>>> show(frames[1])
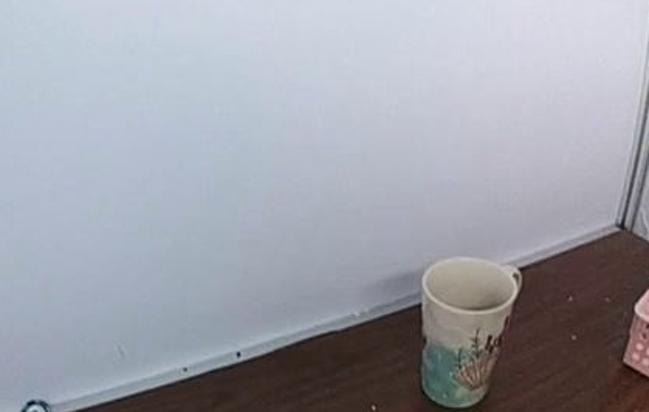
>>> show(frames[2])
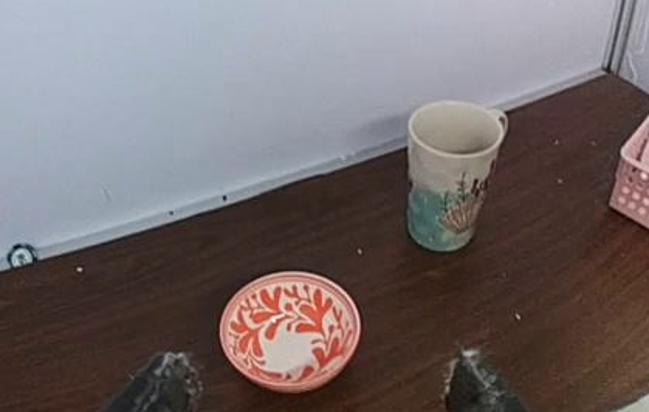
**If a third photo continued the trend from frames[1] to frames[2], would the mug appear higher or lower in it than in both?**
higher

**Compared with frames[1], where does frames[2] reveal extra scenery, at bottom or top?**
bottom

